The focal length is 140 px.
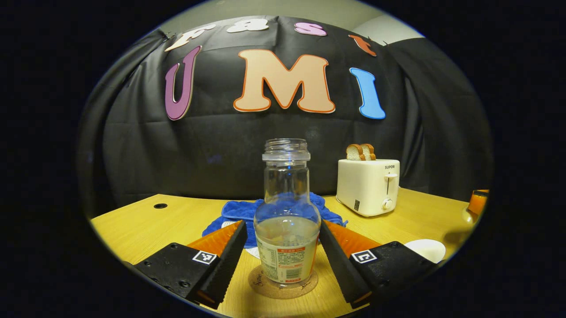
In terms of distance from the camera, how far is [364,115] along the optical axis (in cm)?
46.4

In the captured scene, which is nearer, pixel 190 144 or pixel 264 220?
pixel 264 220

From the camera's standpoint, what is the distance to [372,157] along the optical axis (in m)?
0.346

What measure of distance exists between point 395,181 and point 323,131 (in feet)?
0.954

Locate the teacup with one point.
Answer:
(425, 249)

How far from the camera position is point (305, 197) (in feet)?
0.375

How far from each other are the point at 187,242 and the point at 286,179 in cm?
25.5

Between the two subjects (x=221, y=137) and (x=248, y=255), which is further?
(x=221, y=137)

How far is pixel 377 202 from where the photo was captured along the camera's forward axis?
10.69 inches

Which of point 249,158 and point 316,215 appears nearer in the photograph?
point 316,215

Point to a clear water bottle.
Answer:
(287, 229)

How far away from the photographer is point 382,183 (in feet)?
0.882

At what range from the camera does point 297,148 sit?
0.357 ft

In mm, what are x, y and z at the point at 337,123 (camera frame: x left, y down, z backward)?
(-191, -156, -457)

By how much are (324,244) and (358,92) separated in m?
0.601

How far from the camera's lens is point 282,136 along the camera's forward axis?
44.3 centimetres

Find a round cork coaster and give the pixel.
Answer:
(265, 285)

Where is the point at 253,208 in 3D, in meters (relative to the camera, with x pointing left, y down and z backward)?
(0.074, 0.130, -0.329)

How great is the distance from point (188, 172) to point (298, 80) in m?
0.537

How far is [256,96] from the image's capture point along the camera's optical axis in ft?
1.341
